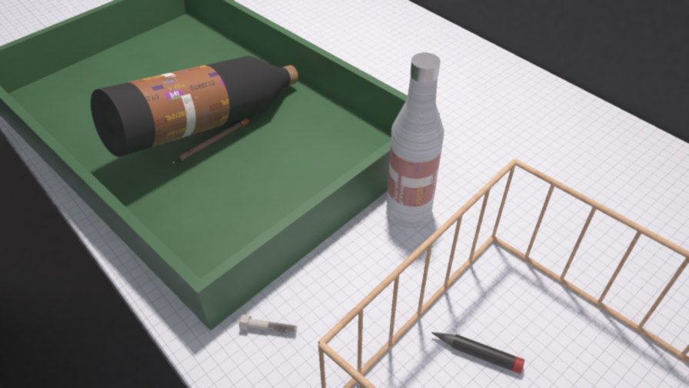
The additional distance from the camera to the pen at (211, 141), beyond the marker at (482, 352), is 24.0cm.
Given the bottle at (184, 102) and the surface at (151, 28), the farther one from the lens is the surface at (151, 28).
The surface at (78, 81) appears at a camera distance of 95.5cm.
The distance between the camera and the surface at (81, 0) comes out to 114.9cm.
